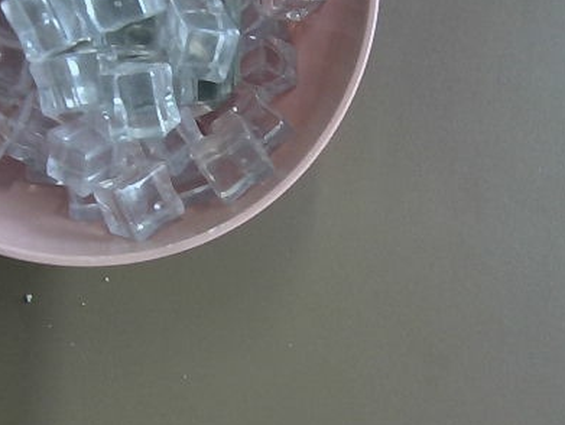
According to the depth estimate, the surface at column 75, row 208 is 0.271 m from the camera.
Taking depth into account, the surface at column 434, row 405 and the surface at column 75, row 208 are 0.209 m apart.
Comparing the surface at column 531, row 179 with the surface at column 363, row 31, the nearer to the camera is the surface at column 363, row 31.
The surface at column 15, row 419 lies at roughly 0.323 m from the camera.
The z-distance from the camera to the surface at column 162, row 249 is 0.231 m.
